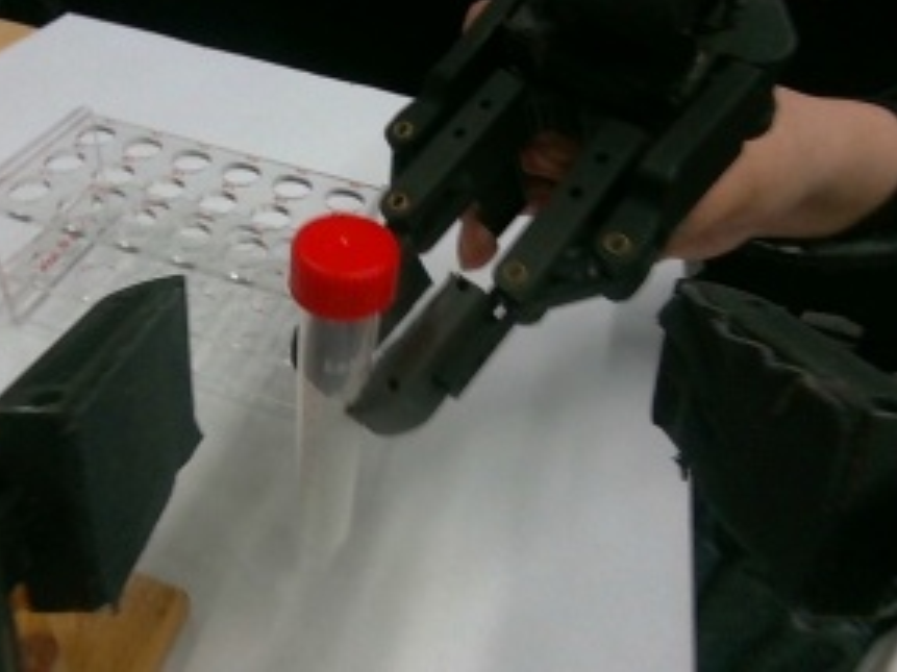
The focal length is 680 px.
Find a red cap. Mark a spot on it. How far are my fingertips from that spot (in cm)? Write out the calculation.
Where the fingertips would meet: at (420, 342), depth ≈ 11.4 cm
Red cap: at (345, 248), depth ≈ 13.2 cm
Forward = object depth - fingertip depth = 13.2 - 11.4 = 1.8 cm
Right of the fingertips ≈ -1.3 cm
Down from the fingertips ≈ -1.7 cm
Straight-line distance = √(forward² + right² + down²) = √(1.8² + (-1.3)² + (-1.7)²) = 2.8 cm
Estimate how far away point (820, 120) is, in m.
0.21
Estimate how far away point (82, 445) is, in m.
0.07
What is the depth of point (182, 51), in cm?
52.8
